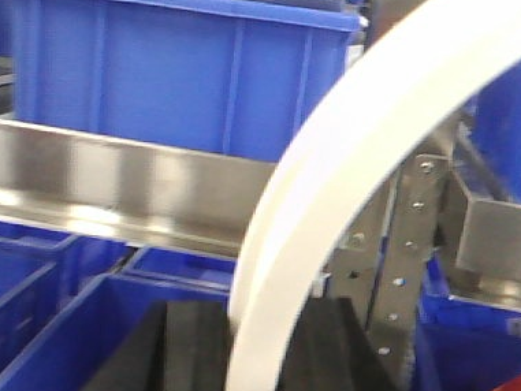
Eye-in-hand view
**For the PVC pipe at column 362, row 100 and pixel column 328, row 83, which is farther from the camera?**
Pixel column 328, row 83.

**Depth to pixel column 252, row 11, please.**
61 cm.

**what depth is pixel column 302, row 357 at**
10 cm.

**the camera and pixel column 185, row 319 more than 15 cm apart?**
No.

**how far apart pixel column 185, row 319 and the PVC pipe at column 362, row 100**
4 cm.

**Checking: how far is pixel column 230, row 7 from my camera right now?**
61 cm.

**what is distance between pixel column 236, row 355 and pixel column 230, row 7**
55 cm.

